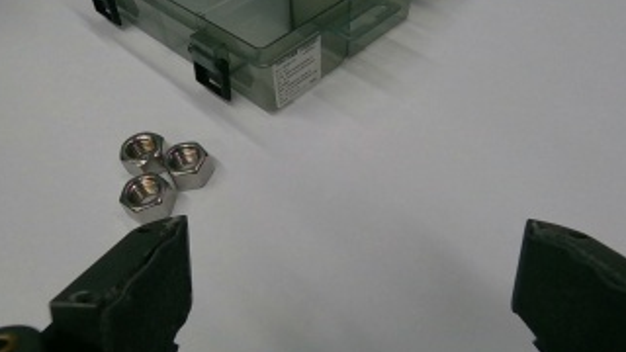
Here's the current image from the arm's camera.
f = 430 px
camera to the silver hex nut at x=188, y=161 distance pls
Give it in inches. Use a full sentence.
The photo places the silver hex nut at x=188, y=161 at a depth of 8 inches.
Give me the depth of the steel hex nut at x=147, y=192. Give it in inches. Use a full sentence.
In camera coordinates, the steel hex nut at x=147, y=192 has a depth of 8 inches.
